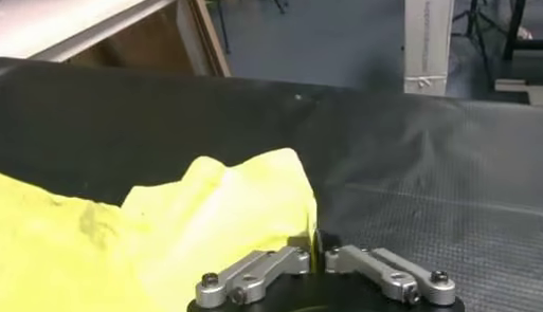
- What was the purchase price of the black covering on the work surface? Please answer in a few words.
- Cannot be determined from the photo.
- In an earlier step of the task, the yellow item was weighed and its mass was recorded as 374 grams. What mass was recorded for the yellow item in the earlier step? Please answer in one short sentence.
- The recorded mass was 374 grams.
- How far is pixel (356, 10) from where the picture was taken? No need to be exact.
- The camera is separated from pixel (356, 10) by 280 centimeters.
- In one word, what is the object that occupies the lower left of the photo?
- Cloth
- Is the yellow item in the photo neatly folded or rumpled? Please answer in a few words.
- It is rumpled.
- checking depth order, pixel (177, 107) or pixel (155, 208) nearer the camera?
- When pixel (177, 107) and pixel (155, 208) are compared by distance to the camera, the closer is pixel (155, 208).
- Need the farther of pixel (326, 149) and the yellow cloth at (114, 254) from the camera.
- Ranking pixel (326, 149) and the yellow cloth at (114, 254) by depth, the farther comes out as pixel (326, 149).
